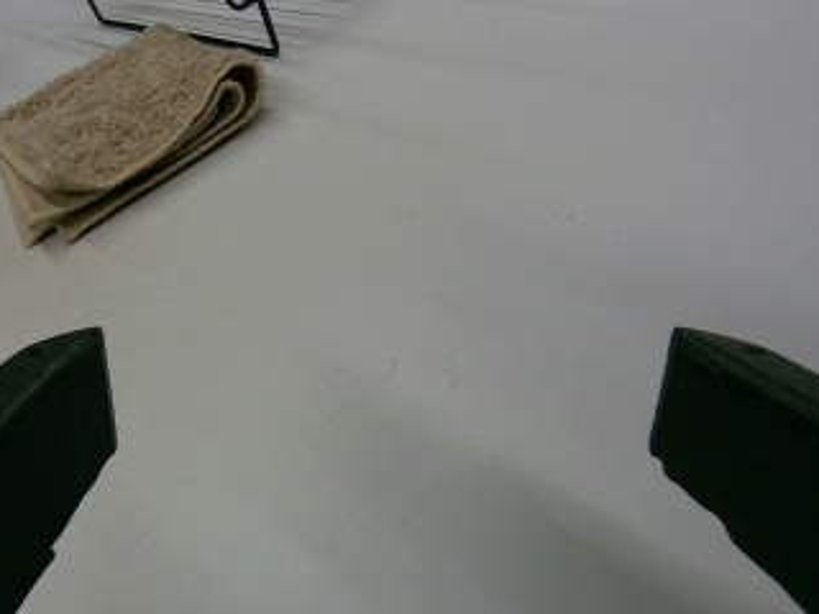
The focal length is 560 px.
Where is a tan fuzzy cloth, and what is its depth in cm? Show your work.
Position in the image: (124, 121)
Edge pixels: (7, 192), (250, 54)
Span in pixels = √((250 − 7)² + (192 − 54)²) = 279 px
Physical span ≈ 13.3 cm
Depth = focal length × physical span ÷ span in pixels = 560 × 13.3 ÷ 279 = 26.7 cm
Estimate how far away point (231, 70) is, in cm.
25.6
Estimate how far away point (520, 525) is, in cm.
12.8
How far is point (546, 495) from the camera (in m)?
0.131
